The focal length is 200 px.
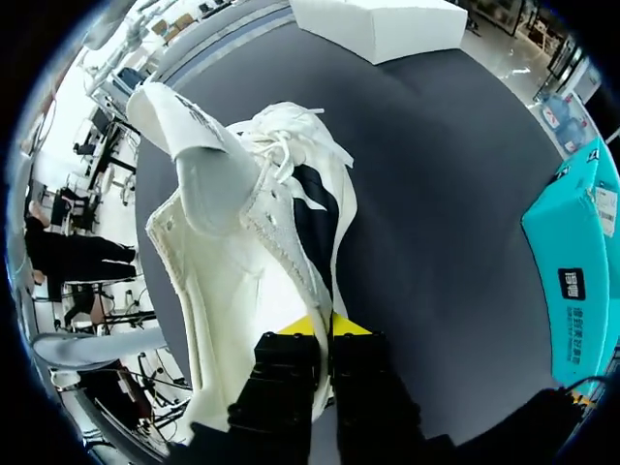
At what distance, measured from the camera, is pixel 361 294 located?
0.793 ft

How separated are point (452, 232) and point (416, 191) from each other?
74 millimetres

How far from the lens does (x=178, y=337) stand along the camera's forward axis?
0.948 feet

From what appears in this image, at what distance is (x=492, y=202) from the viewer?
22.0 cm

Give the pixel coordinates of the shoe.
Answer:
[258,252]

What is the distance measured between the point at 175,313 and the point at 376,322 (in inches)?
14.14

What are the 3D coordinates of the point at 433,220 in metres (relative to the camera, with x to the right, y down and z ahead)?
(0.141, -0.023, 0.236)

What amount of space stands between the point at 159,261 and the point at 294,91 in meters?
0.436

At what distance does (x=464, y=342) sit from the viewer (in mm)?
204

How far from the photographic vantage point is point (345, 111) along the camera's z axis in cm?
28.4

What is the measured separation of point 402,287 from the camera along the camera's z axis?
0.233 m

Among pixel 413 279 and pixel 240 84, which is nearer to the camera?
pixel 413 279

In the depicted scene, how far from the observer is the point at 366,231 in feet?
0.826

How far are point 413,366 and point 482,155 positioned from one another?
0.332m

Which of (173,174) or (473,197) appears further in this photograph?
(173,174)

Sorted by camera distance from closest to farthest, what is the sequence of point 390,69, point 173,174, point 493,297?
1. point 493,297
2. point 390,69
3. point 173,174

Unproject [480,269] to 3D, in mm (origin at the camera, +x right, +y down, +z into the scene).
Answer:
(212, 42, 214)

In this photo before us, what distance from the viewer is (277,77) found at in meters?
0.331
